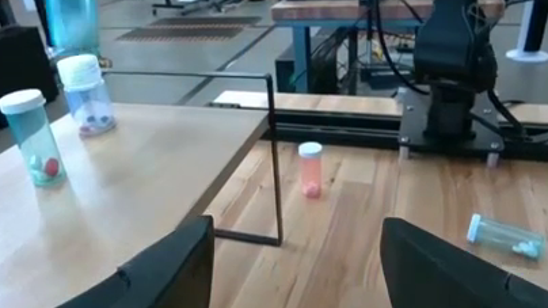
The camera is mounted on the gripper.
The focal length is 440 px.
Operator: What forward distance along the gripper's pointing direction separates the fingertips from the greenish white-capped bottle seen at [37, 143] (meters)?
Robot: 0.180 meters.
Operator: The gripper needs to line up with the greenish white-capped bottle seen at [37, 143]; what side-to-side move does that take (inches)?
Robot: 6.4 inches to the left.
